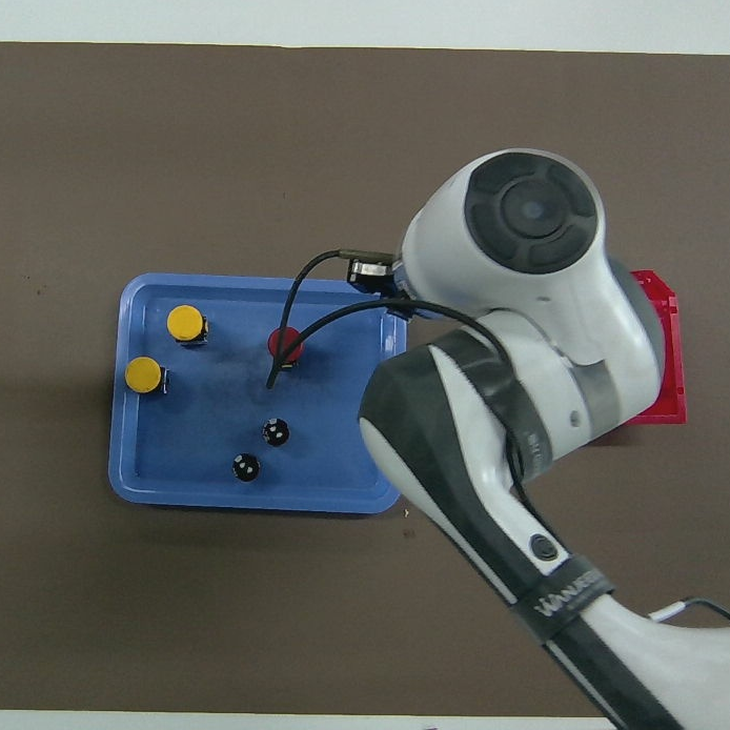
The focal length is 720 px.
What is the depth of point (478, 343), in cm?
39.4
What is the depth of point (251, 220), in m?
0.879
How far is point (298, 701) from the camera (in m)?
0.814
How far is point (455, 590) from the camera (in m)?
0.822
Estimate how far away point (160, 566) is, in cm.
83.0
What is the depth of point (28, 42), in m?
0.898
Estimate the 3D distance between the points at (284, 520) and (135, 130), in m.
0.504
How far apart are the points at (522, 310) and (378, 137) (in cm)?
54.1
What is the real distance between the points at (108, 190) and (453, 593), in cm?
62.7
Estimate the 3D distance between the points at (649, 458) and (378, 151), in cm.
48.6
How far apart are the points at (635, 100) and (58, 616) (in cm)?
92.6
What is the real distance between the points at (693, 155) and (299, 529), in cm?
66.2
